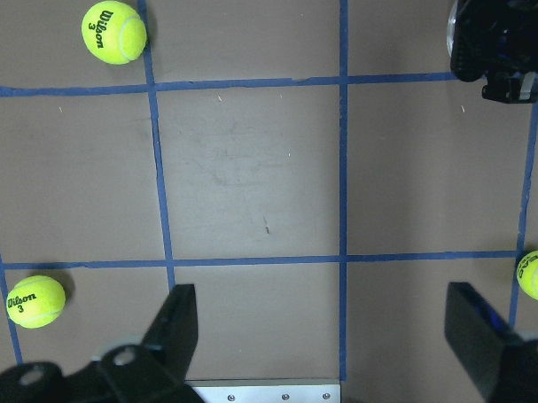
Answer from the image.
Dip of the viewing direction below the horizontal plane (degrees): 74 deg
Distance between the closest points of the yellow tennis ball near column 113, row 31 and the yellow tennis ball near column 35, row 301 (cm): 29.8 cm
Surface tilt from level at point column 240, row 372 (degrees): 0 deg
